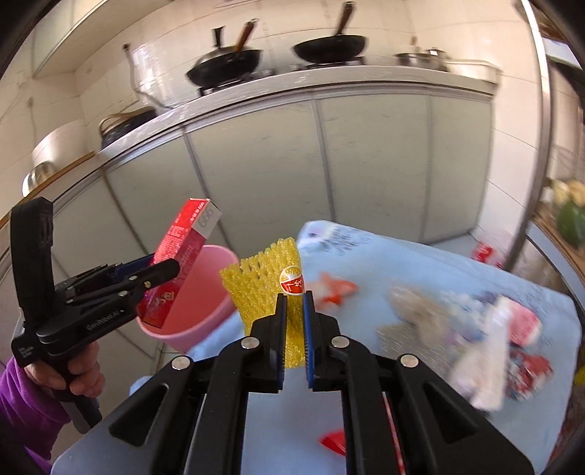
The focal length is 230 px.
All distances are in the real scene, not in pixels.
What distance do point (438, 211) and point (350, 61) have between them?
720mm

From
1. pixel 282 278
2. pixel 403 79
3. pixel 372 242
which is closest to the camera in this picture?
pixel 282 278

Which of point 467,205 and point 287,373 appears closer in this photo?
point 287,373

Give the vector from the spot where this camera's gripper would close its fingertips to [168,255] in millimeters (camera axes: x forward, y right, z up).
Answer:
(58, -119, 23)

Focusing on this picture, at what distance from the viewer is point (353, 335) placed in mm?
247

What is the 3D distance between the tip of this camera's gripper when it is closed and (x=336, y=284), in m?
0.157

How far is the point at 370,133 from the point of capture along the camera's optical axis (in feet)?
2.017

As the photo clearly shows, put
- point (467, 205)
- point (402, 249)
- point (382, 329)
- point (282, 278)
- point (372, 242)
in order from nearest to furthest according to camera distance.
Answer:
point (282, 278), point (382, 329), point (402, 249), point (372, 242), point (467, 205)

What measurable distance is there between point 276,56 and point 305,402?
1.289m

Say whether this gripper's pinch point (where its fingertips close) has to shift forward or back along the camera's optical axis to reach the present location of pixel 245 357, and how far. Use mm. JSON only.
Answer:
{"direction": "back", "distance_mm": 58}

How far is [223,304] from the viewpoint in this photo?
0.305 m

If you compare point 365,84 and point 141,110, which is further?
point 141,110

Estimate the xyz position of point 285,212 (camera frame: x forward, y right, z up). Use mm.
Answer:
(763, -27, 100)

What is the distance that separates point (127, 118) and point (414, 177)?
113.7 centimetres

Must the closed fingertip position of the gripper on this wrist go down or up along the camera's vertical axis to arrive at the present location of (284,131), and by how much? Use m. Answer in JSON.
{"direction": "up", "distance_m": 0.357}

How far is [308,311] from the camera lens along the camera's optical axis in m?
0.100

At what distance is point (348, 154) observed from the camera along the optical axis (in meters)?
0.654

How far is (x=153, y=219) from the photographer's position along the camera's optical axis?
28.43 inches

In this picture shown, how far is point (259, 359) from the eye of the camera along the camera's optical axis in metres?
0.074

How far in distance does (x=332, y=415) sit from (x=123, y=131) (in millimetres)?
1032

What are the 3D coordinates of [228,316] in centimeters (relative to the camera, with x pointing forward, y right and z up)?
(30.5, -9.5, -10.9)

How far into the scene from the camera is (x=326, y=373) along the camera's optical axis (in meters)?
0.068

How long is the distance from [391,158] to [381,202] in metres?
0.168

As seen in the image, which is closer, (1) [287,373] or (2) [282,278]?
(2) [282,278]

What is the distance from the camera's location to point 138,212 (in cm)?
69.5

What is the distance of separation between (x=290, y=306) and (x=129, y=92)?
1472 millimetres

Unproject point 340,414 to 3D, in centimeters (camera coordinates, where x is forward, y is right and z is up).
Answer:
(17.5, 4.7, -17.6)
